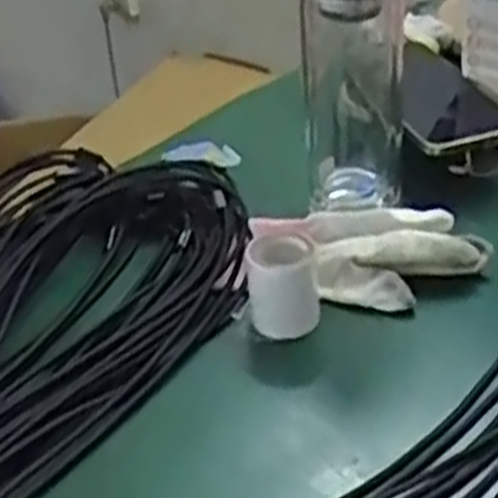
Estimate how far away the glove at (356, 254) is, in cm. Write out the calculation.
Endpoints: (249, 221), (491, 252)
Physical span ≈ 15.6 cm
Span in the image = √((491 − 249)² + (252 − 221)²) = 244 px
Focal length ≈ 970 px
Depth = focal length × physical span ÷ span in the image = 970 × 15.6 ÷ 244 = 62.0 cm
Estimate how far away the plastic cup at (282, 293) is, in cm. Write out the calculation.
Endpoints: (276, 232), (288, 340)
Physical span ≈ 6.4 cm
Span in the image = √((288 − 276)² + (340 − 232)²) = 109 px
Depth = focal length × physical span ÷ span in the image = 970 × 6.4 ÷ 109 = 57.0 cm
